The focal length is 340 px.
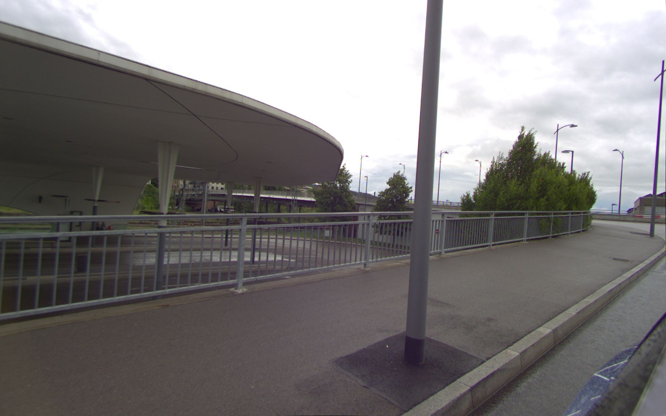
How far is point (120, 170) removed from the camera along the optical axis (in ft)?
103

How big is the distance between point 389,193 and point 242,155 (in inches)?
1468

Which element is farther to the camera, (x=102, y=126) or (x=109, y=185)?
(x=109, y=185)

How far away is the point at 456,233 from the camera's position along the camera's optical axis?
8246mm

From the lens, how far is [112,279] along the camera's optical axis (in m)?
19.4

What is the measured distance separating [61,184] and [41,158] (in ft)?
38.1

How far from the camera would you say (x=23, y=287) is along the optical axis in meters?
16.4

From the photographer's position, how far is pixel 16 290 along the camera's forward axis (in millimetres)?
16070

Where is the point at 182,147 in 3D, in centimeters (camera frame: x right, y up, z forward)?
(-622, 235, 1472)

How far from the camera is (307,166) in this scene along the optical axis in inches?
793

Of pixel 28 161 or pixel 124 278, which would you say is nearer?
pixel 124 278

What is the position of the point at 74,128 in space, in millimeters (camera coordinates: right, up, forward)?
(-8921, 2570, 12100)

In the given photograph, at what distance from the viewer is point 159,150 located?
43.7 ft

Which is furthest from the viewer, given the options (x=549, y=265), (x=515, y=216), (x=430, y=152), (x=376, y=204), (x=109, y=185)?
(x=376, y=204)

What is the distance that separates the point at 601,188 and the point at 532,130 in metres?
12.3

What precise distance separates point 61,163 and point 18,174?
892 centimetres

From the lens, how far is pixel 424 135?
2.89 m

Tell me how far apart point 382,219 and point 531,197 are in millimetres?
38429

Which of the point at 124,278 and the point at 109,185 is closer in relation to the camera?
the point at 124,278

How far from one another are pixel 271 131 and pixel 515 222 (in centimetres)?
857

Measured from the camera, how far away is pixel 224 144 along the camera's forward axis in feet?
43.8

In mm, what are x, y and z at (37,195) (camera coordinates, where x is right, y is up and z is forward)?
(-29253, 798, 34597)

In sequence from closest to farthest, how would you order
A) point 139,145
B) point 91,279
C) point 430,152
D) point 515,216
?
point 430,152 < point 515,216 < point 139,145 < point 91,279
